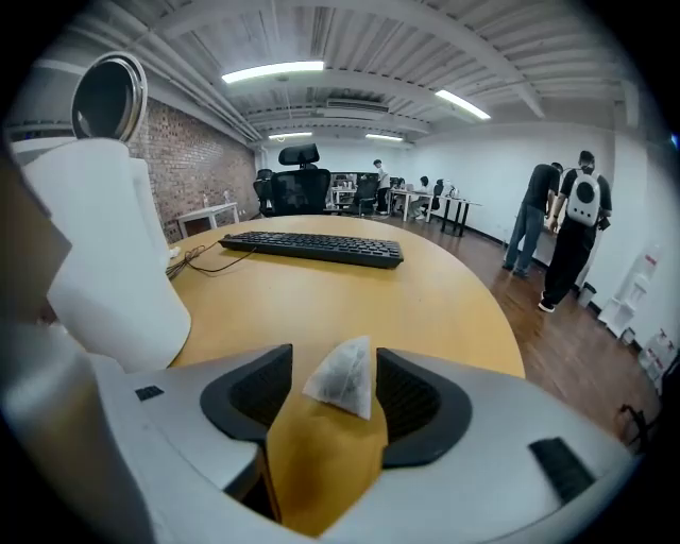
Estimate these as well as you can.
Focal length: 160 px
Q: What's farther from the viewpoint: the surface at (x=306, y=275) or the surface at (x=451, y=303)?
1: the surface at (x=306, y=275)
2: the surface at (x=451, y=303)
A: 1
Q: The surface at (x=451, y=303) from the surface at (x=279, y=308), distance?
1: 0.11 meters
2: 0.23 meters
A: 2
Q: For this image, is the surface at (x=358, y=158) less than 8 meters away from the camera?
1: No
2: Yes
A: 2
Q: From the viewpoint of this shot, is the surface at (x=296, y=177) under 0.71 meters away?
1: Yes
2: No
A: 2
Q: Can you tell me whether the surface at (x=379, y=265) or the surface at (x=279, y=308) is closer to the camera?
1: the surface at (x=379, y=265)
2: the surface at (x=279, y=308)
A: 2
